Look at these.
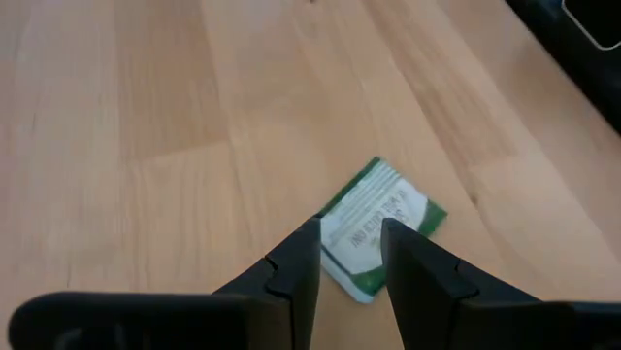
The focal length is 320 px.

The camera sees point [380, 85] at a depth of 16.7 cm.
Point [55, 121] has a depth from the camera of 14.5 cm.
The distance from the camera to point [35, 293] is 11.3 cm.
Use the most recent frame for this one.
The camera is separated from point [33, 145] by 13.9 cm.
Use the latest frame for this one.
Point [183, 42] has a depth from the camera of 17.2 cm.
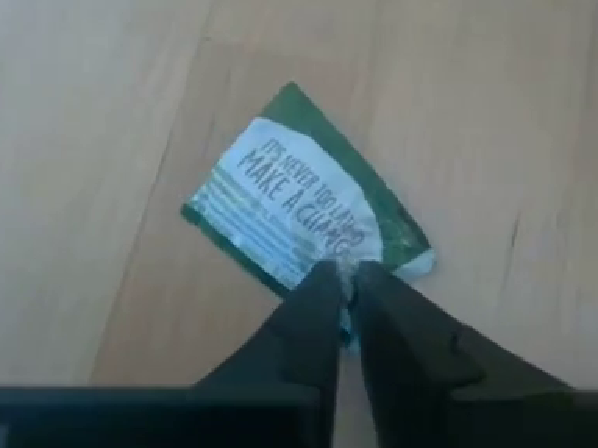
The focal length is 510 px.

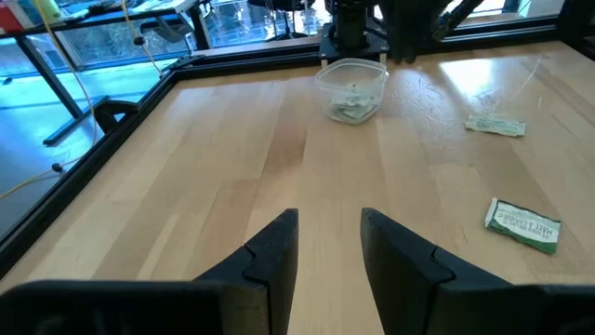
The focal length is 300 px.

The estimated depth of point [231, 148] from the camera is 42.2 cm.
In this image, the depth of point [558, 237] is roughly 24.5 cm.
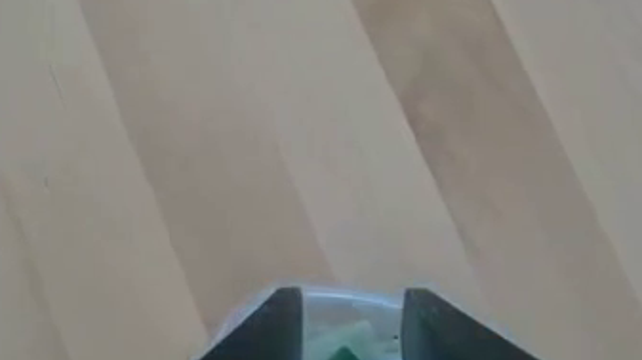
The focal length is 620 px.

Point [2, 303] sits 19.7 cm from the camera.
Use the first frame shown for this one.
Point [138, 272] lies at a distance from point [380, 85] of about 14.2 cm.
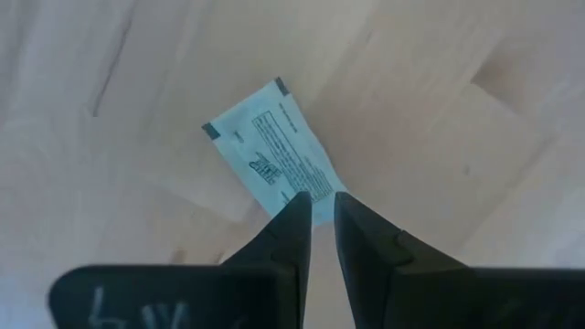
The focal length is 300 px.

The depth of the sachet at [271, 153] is 10.9 cm.
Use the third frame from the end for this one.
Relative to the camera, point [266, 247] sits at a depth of 7.3 cm.
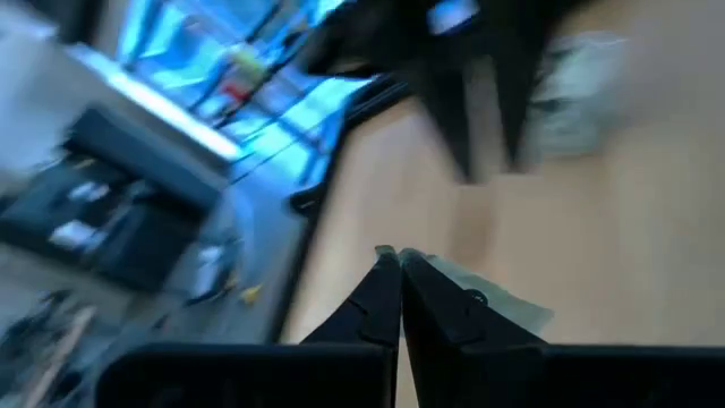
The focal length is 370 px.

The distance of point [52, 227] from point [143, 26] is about 209.6 cm.
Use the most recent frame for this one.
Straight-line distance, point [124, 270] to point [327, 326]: 367.4 cm.
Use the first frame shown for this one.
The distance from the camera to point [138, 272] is 11.8 cm.
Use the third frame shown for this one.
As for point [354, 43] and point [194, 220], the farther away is point [354, 43].
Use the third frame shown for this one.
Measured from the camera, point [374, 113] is 42.7 cm away.
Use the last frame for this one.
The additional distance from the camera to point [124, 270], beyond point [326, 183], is 246.0 cm.
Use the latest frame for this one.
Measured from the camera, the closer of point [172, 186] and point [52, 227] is point [52, 227].
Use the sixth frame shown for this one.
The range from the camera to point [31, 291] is 296.6 cm.
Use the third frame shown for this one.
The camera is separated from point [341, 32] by 55.2 cm.
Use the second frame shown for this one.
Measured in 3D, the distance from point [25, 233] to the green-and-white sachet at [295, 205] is 5.9 cm.
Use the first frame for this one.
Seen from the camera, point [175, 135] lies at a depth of 14.5 cm.
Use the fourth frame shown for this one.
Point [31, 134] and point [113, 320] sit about 7.1 cm from each other.
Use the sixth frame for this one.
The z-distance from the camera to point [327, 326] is 6.4 cm.
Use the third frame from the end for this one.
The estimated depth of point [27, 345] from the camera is 19.4 cm.
